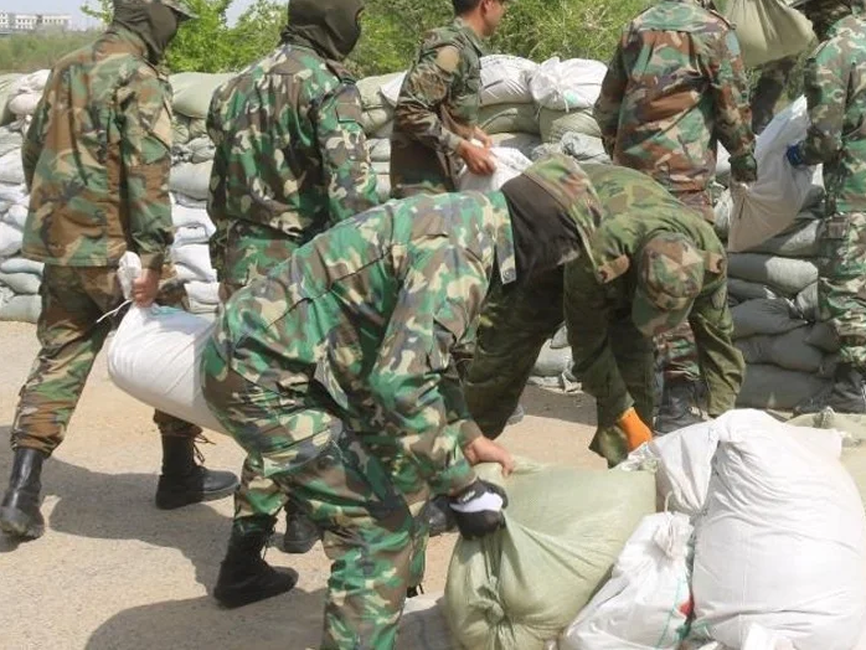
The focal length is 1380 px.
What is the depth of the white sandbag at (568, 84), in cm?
671.5
